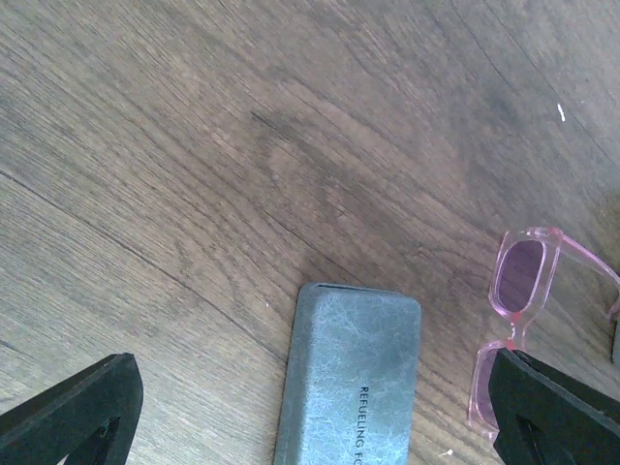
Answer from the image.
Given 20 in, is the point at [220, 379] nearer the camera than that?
yep
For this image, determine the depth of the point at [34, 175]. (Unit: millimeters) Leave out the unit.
174
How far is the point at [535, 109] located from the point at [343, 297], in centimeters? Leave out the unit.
23.0
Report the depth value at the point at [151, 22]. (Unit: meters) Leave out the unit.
0.193
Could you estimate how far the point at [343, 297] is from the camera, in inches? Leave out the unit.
7.6
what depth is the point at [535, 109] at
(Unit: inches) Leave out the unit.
11.6
